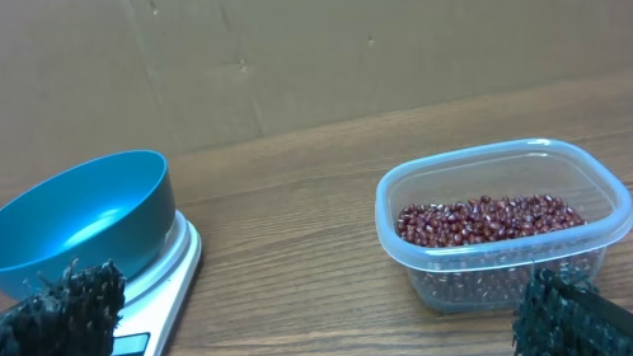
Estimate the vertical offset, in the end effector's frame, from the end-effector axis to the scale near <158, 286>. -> It's 192 millimetres down in the gripper's frame.
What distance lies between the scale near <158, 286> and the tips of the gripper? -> It measures 310 millimetres.
